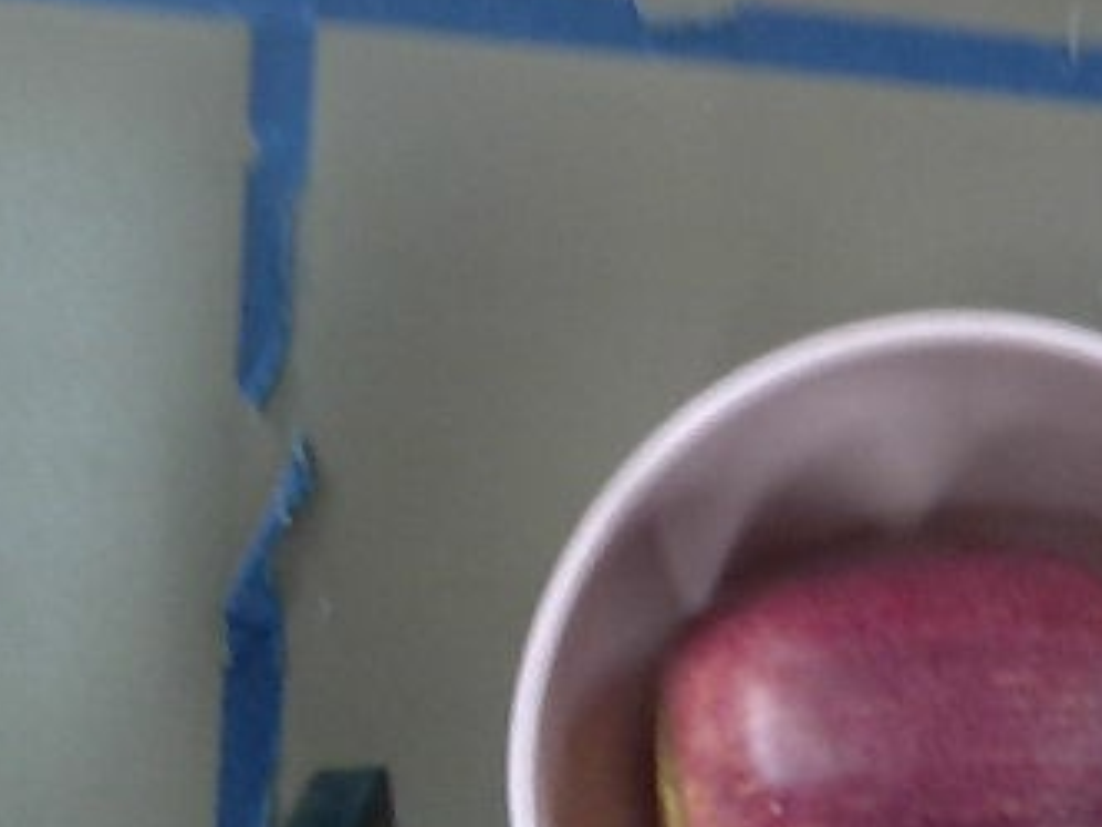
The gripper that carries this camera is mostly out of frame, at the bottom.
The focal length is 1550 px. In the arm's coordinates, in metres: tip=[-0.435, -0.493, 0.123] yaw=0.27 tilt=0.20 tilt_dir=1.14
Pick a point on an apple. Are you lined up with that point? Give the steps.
Apple: pixel (934, 825)
Spot straight below the gripper: (788, 697)
Offset right in the picture ≈ 0.019 m
Offset up in the picture ≈ -0.017 m
Picture right, in the arm's axes = (cos(yaw), sin(yaw)) = (cos(0.27), sin(0.27)) = (0.964, 0.267)
Picture up, in the arm's axes = (-sin(yaw), cos(yaw)) = (-0.267, 0.964)
Move = offset right * picture right + offset up * picture up = 0.019 * (0.964, 0.267) + (-0.017) * (-0.267, 0.964) = (0.023, -0.011) m
New position = tip + move = (-0.435, -0.493) + (0.023, -0.011) = (-0.412, -0.504) m
Distance to move = sqrt(0.023^2 + (-0.011)^2) = 0.025 m
Lined up (within 0.02 m)? 0.025 >= 0.02, so no
